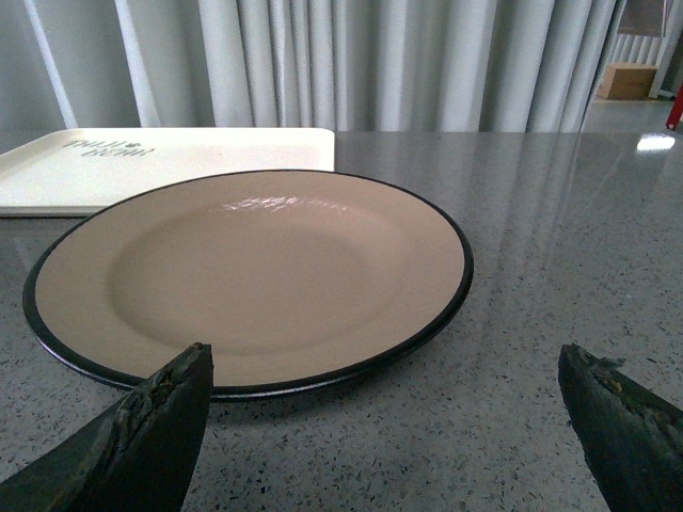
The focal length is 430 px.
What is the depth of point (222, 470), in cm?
16.7
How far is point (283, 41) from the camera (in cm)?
57.5
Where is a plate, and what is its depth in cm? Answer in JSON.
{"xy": [256, 267], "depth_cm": 27.6}
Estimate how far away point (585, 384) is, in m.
0.089
